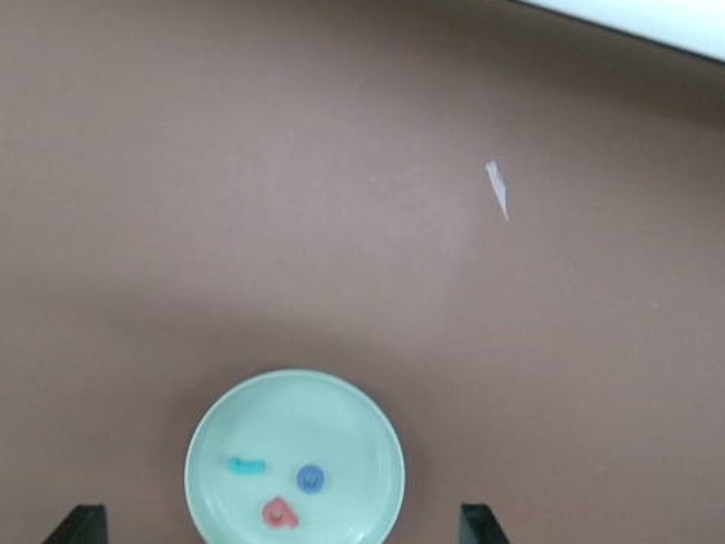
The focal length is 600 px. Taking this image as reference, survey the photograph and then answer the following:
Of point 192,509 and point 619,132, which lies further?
point 619,132

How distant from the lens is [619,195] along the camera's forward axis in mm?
562

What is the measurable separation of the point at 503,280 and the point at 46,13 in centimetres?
47.7

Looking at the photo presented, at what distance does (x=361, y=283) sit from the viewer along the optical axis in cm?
54.7

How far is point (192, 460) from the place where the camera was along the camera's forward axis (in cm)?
51.9

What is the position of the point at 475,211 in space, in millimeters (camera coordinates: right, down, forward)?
(102, -55, 553)

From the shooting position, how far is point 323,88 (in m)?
0.54

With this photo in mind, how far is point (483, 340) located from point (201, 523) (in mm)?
305

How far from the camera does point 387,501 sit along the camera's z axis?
0.54 metres

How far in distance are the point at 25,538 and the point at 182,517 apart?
0.495 feet

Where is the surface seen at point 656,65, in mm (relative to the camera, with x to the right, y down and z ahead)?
(264, -186, 559)

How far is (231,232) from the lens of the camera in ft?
1.76

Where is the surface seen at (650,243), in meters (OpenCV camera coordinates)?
(0.264, -0.026, 0.565)

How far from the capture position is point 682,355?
0.57 m

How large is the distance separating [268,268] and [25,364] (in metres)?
0.24

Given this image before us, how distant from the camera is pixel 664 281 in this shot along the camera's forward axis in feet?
1.86

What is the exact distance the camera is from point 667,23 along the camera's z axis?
528 millimetres

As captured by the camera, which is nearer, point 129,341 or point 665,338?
point 129,341

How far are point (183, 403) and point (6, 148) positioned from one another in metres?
0.28

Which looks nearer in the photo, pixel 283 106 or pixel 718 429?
pixel 283 106

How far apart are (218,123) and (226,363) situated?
218mm
